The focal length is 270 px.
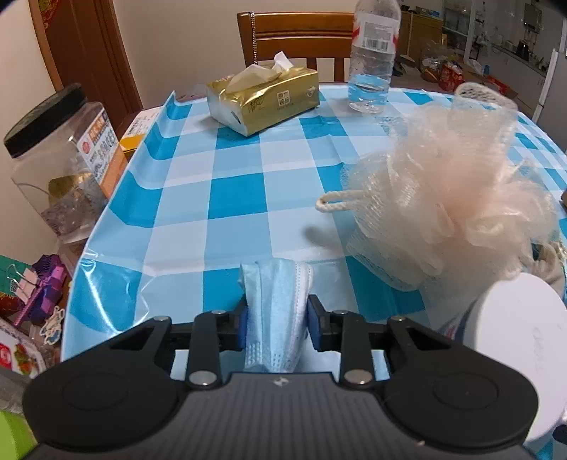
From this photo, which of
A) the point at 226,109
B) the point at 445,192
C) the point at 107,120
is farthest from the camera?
the point at 226,109

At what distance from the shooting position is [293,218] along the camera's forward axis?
23.3 centimetres

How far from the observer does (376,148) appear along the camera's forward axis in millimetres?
296

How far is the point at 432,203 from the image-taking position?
12.1 centimetres

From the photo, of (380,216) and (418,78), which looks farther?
(418,78)

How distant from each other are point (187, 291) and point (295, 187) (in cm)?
14.2

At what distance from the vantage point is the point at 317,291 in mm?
190

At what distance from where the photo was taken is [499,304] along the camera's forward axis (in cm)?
9.8

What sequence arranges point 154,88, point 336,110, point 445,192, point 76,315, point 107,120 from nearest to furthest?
point 445,192
point 76,315
point 107,120
point 336,110
point 154,88

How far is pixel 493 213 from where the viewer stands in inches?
4.03

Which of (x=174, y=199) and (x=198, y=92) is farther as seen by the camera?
(x=198, y=92)

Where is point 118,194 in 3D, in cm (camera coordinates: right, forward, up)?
(-15.9, 22.2, 4.3)

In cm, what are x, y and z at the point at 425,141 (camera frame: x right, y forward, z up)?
(7.9, 12.2, 5.3)

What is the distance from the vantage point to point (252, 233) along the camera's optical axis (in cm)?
22.6

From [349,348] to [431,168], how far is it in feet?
0.335

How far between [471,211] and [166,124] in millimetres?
398

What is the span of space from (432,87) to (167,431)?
11.653 ft

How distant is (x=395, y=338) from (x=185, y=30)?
2018 millimetres

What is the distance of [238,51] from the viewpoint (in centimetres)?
150.8

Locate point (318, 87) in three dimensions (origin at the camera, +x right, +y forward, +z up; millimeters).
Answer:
(54, 335, 217)

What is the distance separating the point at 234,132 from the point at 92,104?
19.1 centimetres

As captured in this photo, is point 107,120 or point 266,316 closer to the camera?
point 266,316

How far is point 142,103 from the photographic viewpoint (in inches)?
66.08
